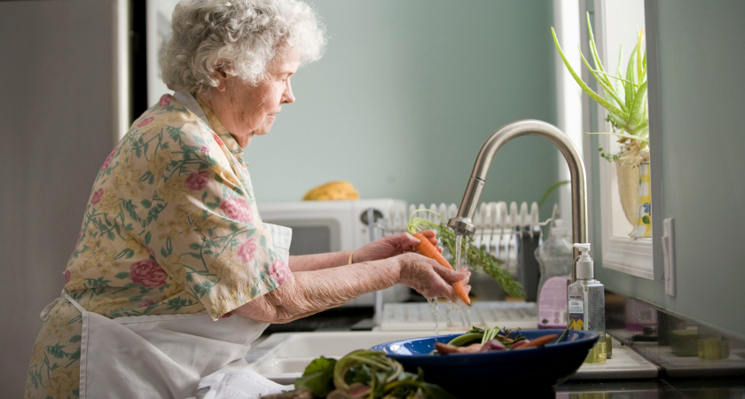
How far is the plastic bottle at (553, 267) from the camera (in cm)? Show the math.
Endpoints: (555, 219), (555, 328)
Actual size ≈ 25.8 cm
Size in pixels = 328 - 219 = 109 px
Focal length ≈ 650 px
Depth = focal length · actual size / size in pixels = 650 · 25.8 / 109 = 153.9 cm
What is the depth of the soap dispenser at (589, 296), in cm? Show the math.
Endpoints: (582, 243), (588, 364)
Actual size ≈ 19.5 cm
Size in pixels = √((588 - 582)² + (364 - 243)²) = 121 px
Depth = focal length · actual size / size in pixels = 650 · 19.5 / 121 = 104.8 cm
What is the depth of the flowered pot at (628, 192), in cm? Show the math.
Endpoints: (632, 159), (632, 227)
Actual size ≈ 14.4 cm
Size in pixels = 227 - 159 = 68 px
Depth = focal length · actual size / size in pixels = 650 · 14.4 / 68 = 137.6 cm
